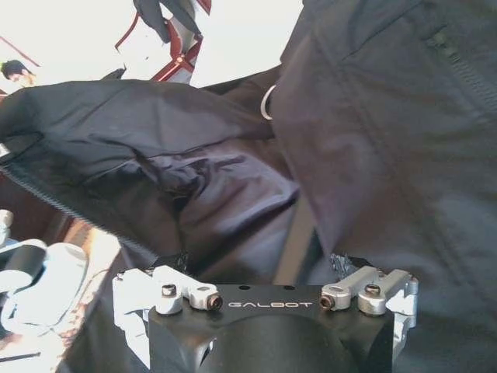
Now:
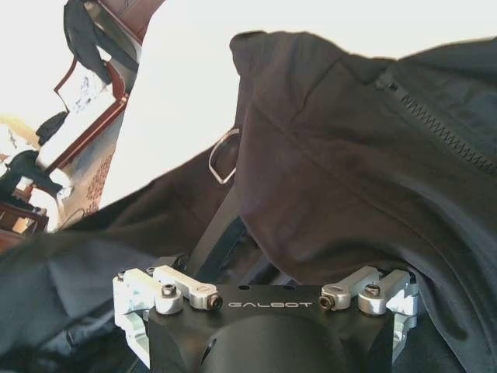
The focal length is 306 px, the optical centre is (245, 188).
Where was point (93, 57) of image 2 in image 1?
[155, 15]
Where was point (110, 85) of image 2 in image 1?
[168, 44]
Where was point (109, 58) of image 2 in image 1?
[170, 17]
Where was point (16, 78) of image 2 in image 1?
[82, 32]
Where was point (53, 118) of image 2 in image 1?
[111, 74]
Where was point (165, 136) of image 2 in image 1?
[247, 67]
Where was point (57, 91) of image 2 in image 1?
[117, 47]
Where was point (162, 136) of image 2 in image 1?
[244, 68]
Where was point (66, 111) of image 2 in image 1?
[123, 68]
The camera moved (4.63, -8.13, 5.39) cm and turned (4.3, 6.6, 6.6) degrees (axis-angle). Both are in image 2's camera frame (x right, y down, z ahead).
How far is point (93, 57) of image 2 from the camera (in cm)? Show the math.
In image 1: (155, 15)
Lens distortion: small
With the camera's turn undone = (155, 15) rotated by (-4.3, -6.6, -6.6) degrees = (101, 51)
Shift in x = 101 - 93 = 8 px, too small to triangulate
Depth by eye ≈ 240.4 cm
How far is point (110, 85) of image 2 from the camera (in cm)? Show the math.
In image 1: (168, 44)
Lens distortion: small
With the camera's turn undone = (168, 44) rotated by (-4.3, -6.6, -6.6) degrees = (117, 78)
Shift in x = 117 - 110 = 7 px, too small to triangulate
Depth by eye ≈ 262.3 cm
